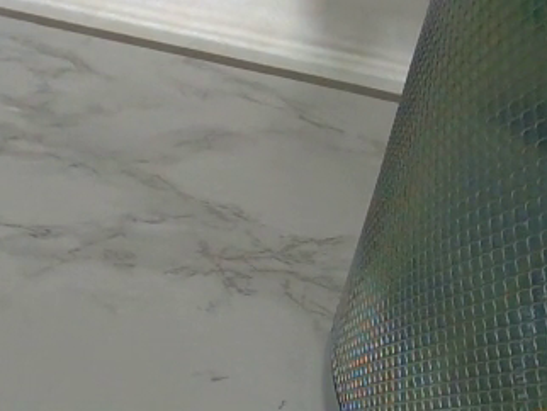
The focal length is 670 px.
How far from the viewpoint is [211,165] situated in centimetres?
36.1

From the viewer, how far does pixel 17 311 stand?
0.803 feet

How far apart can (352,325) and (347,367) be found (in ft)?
0.049

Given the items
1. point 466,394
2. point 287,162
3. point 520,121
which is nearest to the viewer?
point 520,121

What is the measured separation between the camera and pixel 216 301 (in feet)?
0.904

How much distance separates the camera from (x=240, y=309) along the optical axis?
275 millimetres

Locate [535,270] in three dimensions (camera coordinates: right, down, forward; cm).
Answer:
(5.6, 1.4, 15.2)

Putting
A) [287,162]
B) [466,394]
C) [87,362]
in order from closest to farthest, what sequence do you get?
[466,394], [87,362], [287,162]

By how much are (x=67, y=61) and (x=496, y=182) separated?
0.336 m

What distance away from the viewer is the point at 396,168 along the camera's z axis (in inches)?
7.80

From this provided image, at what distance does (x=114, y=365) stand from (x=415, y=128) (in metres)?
0.133

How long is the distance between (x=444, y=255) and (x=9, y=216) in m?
0.198

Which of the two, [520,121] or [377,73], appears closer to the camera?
[520,121]

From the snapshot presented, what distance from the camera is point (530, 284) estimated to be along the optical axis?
0.503 ft

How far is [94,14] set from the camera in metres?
0.485

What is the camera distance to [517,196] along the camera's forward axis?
154mm

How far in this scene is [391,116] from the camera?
0.455 m

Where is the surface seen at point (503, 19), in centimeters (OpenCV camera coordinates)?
(4.8, -3.9, 15.1)

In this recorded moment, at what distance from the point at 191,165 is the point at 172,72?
113mm

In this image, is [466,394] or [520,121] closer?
[520,121]

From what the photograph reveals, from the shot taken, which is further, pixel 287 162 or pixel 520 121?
pixel 287 162

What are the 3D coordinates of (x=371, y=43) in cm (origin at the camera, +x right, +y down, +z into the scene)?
(6.6, -11.2, 47.9)

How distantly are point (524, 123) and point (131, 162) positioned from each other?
233 millimetres
